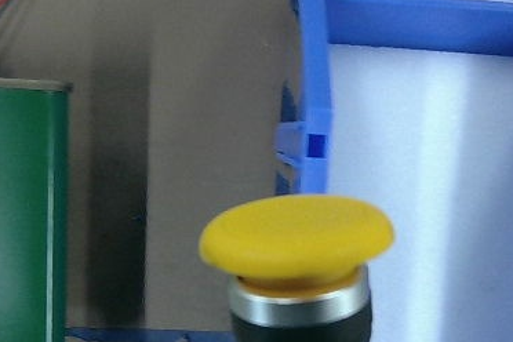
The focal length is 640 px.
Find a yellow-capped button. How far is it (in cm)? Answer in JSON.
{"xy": [283, 243], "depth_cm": 13.2}
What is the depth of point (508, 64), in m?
0.390
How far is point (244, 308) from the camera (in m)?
0.134
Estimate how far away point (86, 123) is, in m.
0.405
